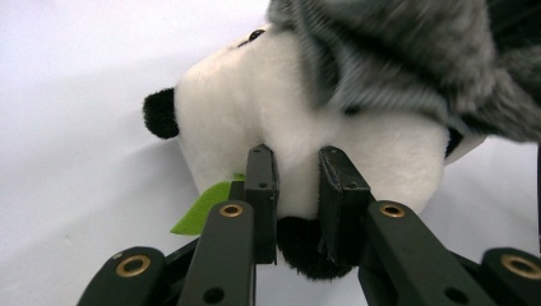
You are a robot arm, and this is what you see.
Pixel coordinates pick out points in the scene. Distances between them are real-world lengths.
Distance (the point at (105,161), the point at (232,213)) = 0.122 m
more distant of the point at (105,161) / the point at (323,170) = the point at (105,161)
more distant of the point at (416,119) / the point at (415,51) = the point at (416,119)
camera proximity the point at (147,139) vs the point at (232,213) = the point at (232,213)
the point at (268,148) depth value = 0.103 m
